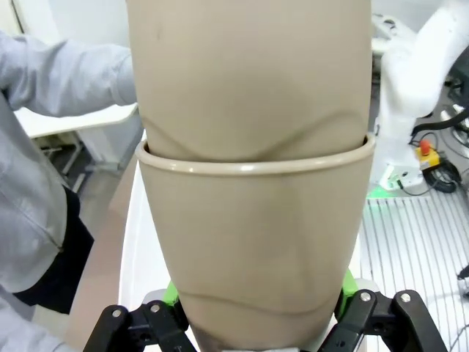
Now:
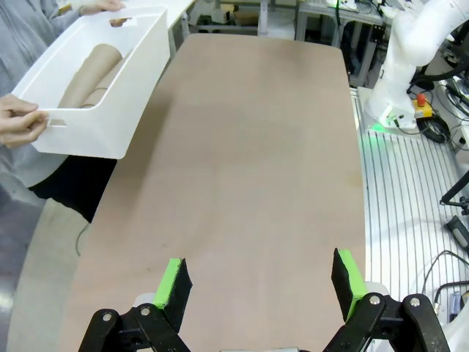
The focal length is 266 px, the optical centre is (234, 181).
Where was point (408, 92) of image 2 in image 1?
[410, 143]
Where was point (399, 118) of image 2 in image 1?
[403, 176]
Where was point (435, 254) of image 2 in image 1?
[454, 334]
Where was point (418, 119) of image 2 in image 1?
[424, 171]
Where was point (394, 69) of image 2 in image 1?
[391, 122]
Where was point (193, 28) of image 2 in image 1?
hidden
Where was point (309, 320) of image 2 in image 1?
out of view
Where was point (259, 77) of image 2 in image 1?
hidden
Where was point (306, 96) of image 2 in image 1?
hidden
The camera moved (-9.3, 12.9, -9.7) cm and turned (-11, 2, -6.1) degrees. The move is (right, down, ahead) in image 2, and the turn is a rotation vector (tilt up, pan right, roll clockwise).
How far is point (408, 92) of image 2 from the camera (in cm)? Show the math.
Same point in image 1: (410, 143)
Lens distortion: too large to triangulate
Depth ≈ 86.2 cm
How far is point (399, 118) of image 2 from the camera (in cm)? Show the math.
Same point in image 1: (403, 176)
Lens distortion: too large to triangulate
Depth ≈ 82.2 cm
